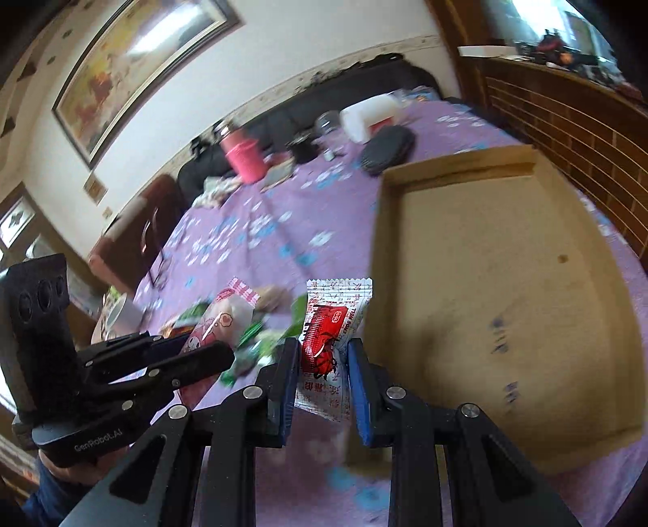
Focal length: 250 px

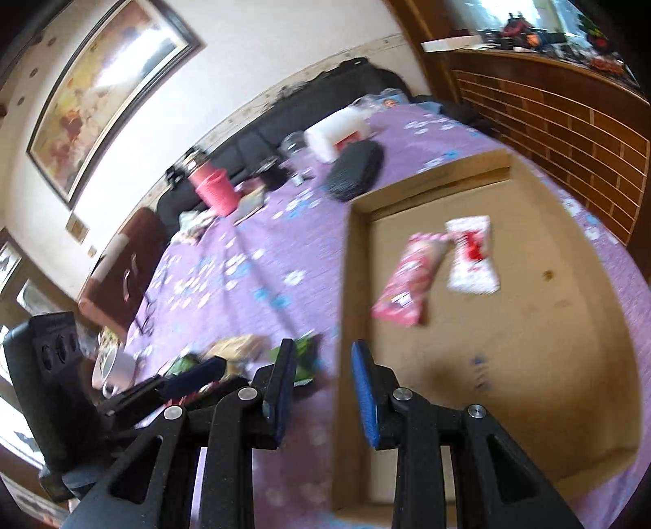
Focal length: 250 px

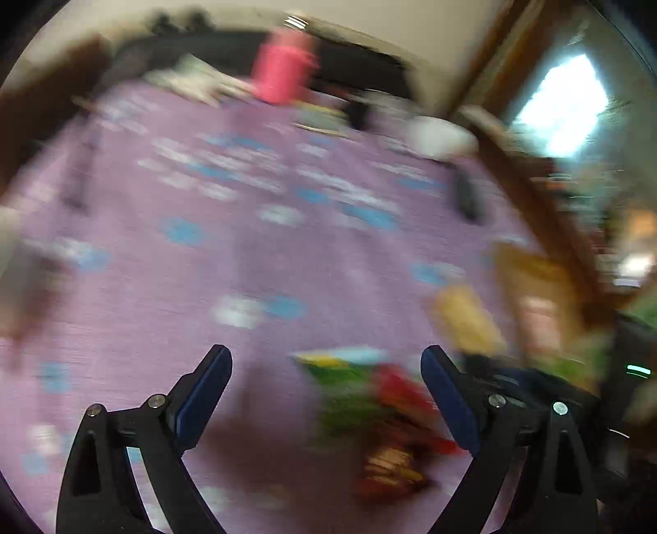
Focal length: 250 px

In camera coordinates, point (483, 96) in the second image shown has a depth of 2 feet.
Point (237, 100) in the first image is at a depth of 4 feet.
